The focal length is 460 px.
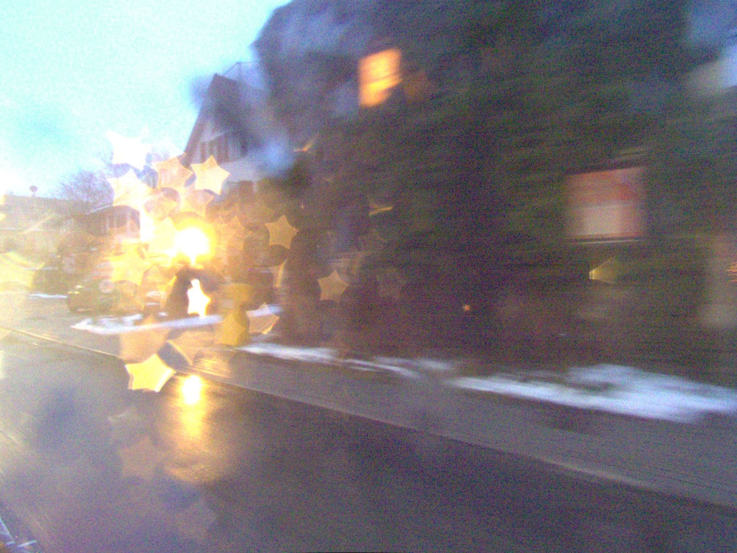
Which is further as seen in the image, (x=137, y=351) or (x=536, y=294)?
(x=137, y=351)

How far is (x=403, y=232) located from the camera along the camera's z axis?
7421 mm

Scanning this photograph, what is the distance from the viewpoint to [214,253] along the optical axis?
87.2 feet

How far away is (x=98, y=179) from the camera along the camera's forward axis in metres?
47.8

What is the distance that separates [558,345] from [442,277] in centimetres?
205

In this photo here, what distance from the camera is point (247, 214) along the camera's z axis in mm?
17827

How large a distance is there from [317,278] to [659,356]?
551 cm

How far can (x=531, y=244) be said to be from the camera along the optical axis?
6.43 meters

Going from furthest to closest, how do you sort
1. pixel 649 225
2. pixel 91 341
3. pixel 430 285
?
pixel 91 341, pixel 430 285, pixel 649 225

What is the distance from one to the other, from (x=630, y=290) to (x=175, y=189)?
92.3 feet

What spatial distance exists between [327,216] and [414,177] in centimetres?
215

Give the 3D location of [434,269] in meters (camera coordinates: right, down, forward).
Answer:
(1.05, -0.11, 7.40)

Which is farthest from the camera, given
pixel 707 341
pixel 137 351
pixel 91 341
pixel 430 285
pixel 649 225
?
pixel 91 341

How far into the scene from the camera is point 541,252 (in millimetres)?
6394

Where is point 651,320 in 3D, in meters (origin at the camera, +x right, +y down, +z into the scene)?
(3.63, 0.55, 6.02)

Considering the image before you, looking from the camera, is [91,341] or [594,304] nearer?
[594,304]

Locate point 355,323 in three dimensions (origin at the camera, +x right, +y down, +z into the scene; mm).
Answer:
(-241, 827, 8258)

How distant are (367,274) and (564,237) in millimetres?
3117

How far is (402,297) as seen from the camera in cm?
764

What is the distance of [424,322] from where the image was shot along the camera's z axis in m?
7.44

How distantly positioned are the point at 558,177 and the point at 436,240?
6.40 feet

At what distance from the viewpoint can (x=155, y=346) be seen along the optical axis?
33.7 ft

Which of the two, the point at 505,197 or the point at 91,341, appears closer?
the point at 505,197
